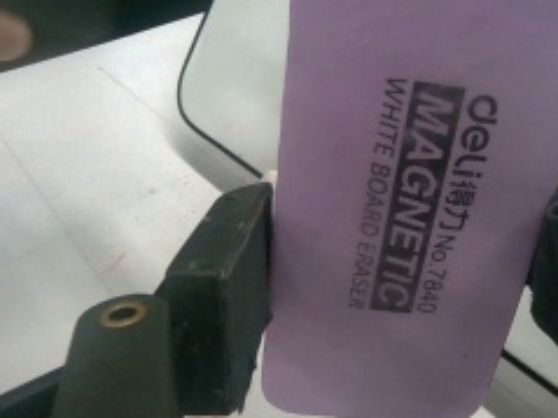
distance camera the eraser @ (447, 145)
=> 8.0 cm
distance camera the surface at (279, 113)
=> 26.3 cm
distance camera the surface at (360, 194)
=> 8.5 cm
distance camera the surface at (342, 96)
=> 7.7 cm
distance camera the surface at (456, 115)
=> 7.7 cm
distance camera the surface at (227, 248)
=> 7.6 cm
